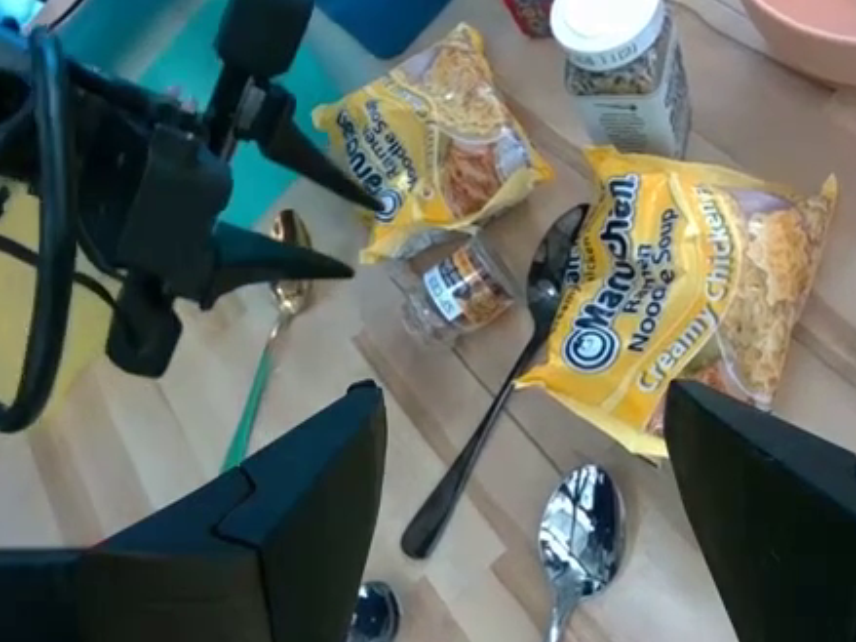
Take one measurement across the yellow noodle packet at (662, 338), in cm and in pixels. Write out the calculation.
Real size ≈ 13.1 cm
Opposite edges: (630, 449), (714, 166)
Size in the image = √((714 - 630)² + (449 - 166)²) = 295 px
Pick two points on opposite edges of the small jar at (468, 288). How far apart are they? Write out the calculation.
Real size ≈ 5.7 cm
Opposite edges: (404, 310), (507, 275)
Size in the image = √((507 - 404)² + (310 - 275)²) = 109 px
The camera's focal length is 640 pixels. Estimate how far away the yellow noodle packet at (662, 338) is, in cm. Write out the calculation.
Distance = focal length · real size / size in the image = 640 · 13.1 / 295 = 28.4 cm
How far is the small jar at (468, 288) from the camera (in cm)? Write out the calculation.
Distance = focal length · real size / size in the image = 640 · 5.7 / 109 = 33.5 cm
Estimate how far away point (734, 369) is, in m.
0.257
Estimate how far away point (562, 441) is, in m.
0.319
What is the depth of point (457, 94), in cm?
35.7
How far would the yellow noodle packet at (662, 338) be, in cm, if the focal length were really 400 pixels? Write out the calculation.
Distance = focal length · real size / size in the image = 400 · 13.1 / 295 = 17.8 cm
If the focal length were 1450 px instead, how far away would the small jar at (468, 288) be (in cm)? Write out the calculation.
Distance = focal length · real size / size in the image = 1450 · 5.7 / 109 = 75.8 cm
